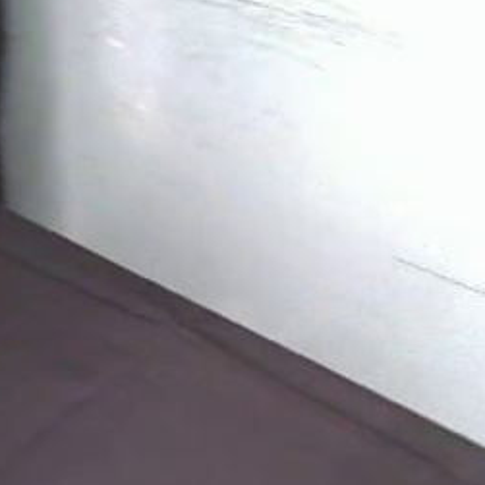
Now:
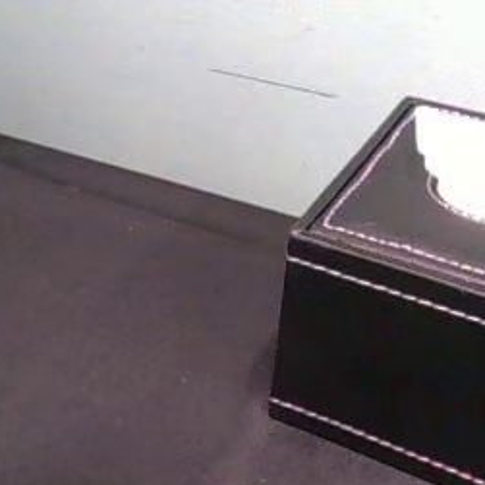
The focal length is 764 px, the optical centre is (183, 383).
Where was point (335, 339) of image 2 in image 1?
out of view
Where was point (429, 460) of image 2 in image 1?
out of view
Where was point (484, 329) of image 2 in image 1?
out of view
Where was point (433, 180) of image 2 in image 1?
out of view
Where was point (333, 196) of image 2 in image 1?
out of view
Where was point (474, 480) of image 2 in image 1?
out of view
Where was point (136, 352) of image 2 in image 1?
out of view
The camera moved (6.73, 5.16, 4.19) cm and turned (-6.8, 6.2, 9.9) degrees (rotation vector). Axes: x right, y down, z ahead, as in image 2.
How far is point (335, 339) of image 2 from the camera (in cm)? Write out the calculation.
Match in image 1: out of view, so can't triangulate
Depth ~ 28.3 cm
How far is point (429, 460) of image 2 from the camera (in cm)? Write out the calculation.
Match in image 1: out of view, so can't triangulate
Depth ~ 29.8 cm
